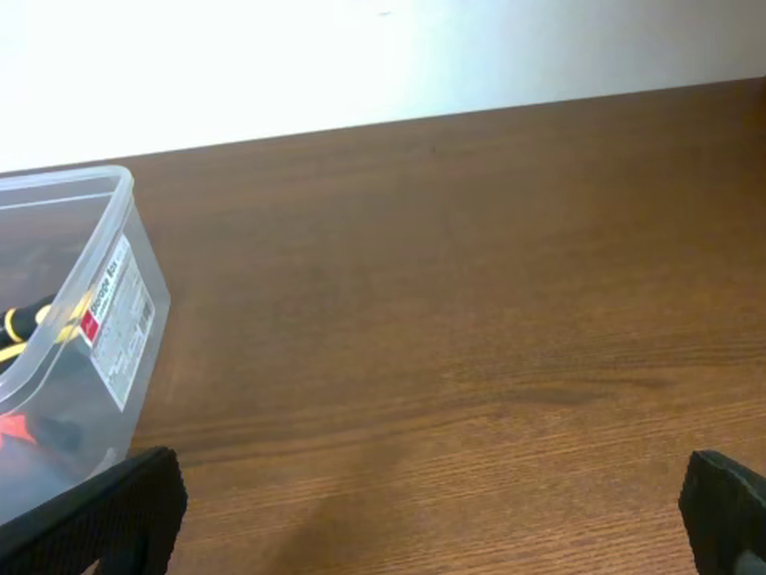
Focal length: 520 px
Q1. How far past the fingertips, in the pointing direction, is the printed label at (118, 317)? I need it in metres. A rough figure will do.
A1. approximately 0.17 metres

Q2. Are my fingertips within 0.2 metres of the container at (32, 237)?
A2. no

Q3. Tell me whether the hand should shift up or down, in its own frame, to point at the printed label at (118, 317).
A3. down

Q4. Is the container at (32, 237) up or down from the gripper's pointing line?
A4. down

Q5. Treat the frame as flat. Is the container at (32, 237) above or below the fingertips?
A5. above

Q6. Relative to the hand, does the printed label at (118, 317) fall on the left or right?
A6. left

